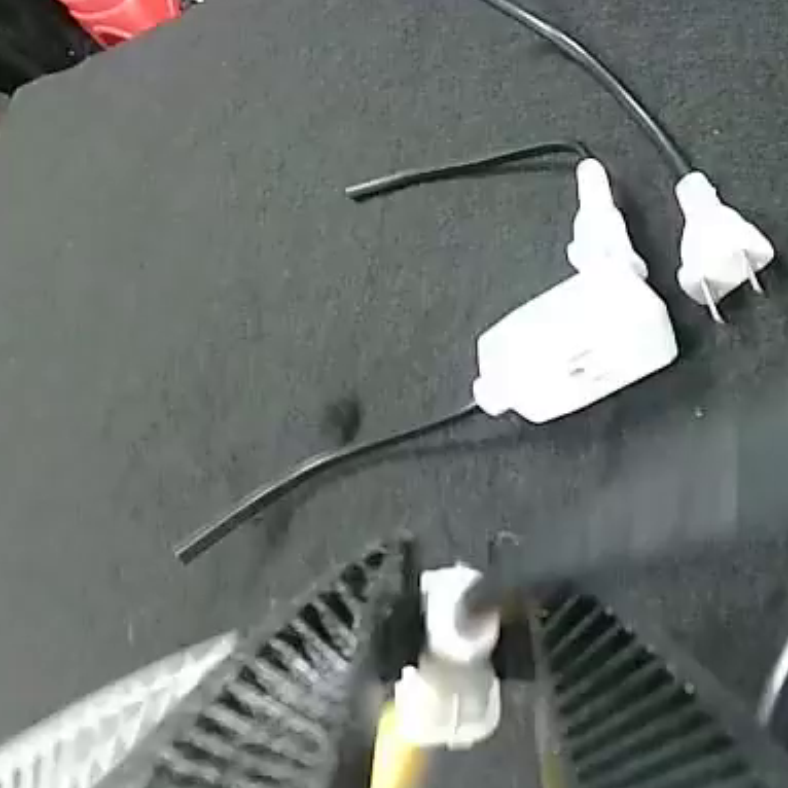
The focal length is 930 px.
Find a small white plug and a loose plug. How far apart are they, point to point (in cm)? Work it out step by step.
Small white plug: pixel (451, 649), depth ≈ 12.4 cm
Loose plug: pixel (723, 237), depth ≈ 24.5 cm
Offset across the image ≈ 10.2 cm
Depth offset = 24.5 - 12.4 = 12.1 cm
Total distance = √(offset across the image² + depth offset²) = √(10.2² + 12.1²) = 15.8 cm
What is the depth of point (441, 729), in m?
0.131
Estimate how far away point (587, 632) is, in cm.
11.2
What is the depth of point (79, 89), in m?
0.611
